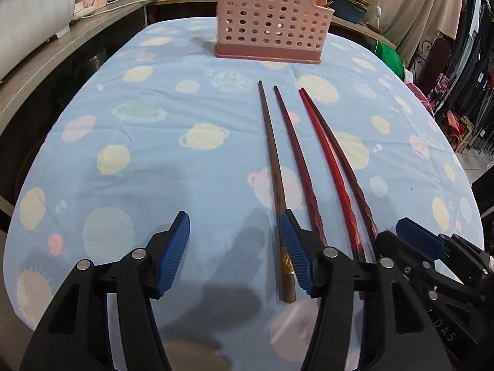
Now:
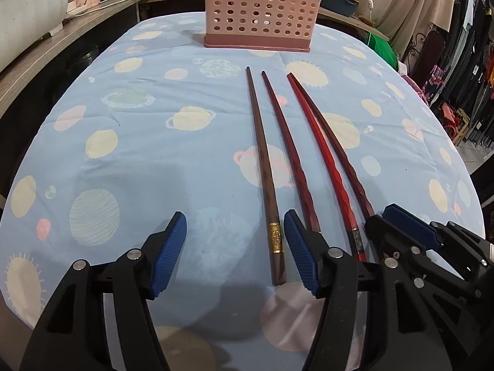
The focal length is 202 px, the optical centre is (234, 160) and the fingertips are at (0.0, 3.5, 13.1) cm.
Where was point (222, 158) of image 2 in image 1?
[236, 179]
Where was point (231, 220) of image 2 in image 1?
[246, 244]
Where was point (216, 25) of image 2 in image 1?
[228, 35]
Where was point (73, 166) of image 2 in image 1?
[84, 181]
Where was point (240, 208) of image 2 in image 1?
[255, 232]
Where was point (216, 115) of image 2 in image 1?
[230, 133]
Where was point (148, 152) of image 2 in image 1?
[162, 171]
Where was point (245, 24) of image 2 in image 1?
[257, 34]
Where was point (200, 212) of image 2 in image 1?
[216, 235]
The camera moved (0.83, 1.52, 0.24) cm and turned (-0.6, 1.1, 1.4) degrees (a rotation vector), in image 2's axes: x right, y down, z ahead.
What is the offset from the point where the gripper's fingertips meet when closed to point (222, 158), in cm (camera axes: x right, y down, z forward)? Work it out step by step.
Same point in image 1: (236, 179)
Lens distortion: small
With the camera's turn undone = (236, 179) rotated by (0.6, -1.1, -1.4) degrees = (233, 177)
Parallax in y = 177 - 158 = 19 px
Pixels from centre = 177 - 160 = 17 px
Depth = (focal length * move down - pixels from centre * move ahead) / parallax = (202 * 1.52 - 17 * 0.24) / 19 = (307.04 - 4.08) / 19 = 302.96 / 19 = 15.9 cm
Right of the camera = (x - centre x) * depth / focal length = (222 - 234) * 15.9 / 202 = -0.9 cm
Down from the camera = (y - centre y) * depth / focal length = (158 - 160) * 15.9 / 202 = -0.2 cm
Offset = (right, down, depth) - fingertips = (-0.9, -0.2, 15.9) - (0.0, 3.5, 13.1) = (-0.9, -3.7, 2.8) cm
Between the fingers? no
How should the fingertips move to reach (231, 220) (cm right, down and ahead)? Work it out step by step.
Same point in image 1: (246, 244)
Lens distortion: too large to triangulate
Depth: about 12.6 cm
Right of the camera: about -0.2 cm
Down from the camera: about 3.9 cm
Offset = (right, down, depth) - fingertips = (-0.2, 3.9, 12.6) - (0.0, 3.5, 13.1) = (-0.2, 0.4, -0.5) cm
Between the fingers? yes
